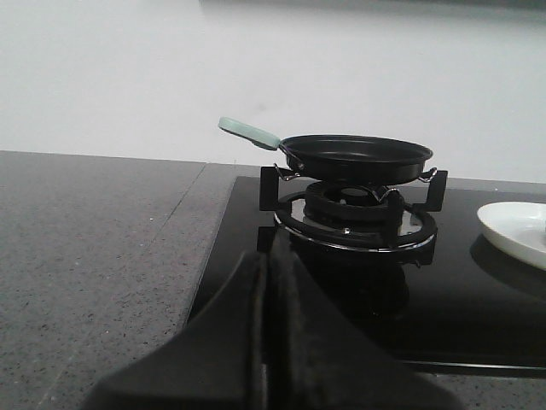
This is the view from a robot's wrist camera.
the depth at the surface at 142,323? 28.4 cm
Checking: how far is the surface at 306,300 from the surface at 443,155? 72.6 cm
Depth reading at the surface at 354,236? 41.2 cm
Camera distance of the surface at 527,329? 29.3 cm
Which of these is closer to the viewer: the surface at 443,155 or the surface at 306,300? the surface at 306,300
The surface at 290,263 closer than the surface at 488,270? yes
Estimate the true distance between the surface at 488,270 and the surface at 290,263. 33.1 cm
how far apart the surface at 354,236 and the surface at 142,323 21.5 cm
